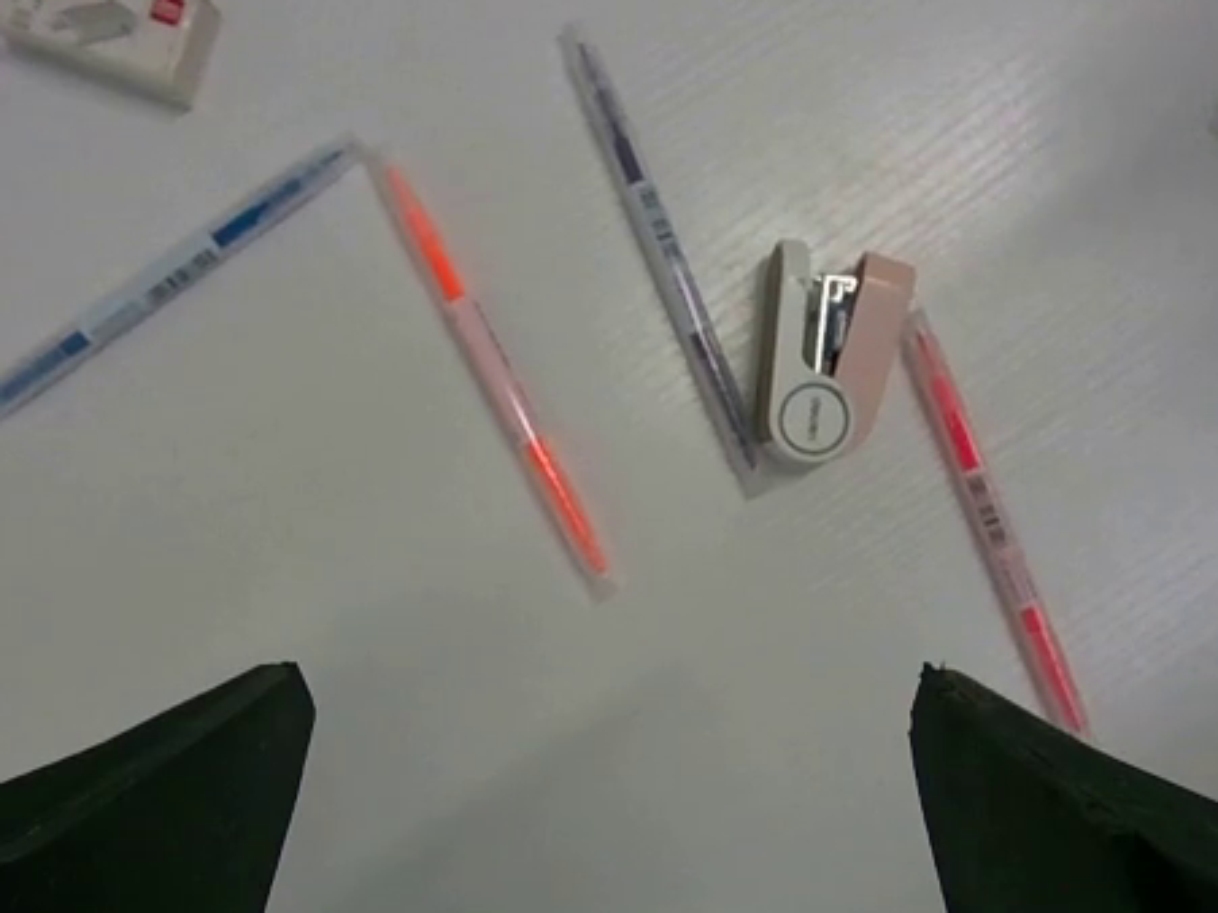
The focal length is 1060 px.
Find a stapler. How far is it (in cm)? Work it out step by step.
Pixel: (833, 330)
Edges: (810, 465), (842, 276)
Size in the image = sqrt((842 - 810)^2 + (465 - 276)^2) = 192 px
Physical size: about 5.8 cm
Distance from the camera = focal length * physical size / size in the image = 1060 * 5.8 / 192 = 32.0 cm
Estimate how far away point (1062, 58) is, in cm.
32.8
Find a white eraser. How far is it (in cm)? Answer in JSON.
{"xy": [136, 31], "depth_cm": 30.0}
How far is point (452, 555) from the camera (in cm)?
33.1
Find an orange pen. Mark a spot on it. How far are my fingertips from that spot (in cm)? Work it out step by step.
Where the fingertips would meet: at (599, 692), depth: about 14.9 cm
Orange pen: at (465, 317), depth: about 32.3 cm
Ahead = object depth - fingertip depth = 32.3 - 14.9 = 17.4 cm
Right of the fingertips: about -4.9 cm
Down from the fingertips: about -9.3 cm
Total distance = sqrt(ahead^2 + right^2 + down^2) = sqrt(17.4^2 + (-4.9)^2 + (-9.3)^2) = 20.3 cm
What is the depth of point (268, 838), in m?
0.137
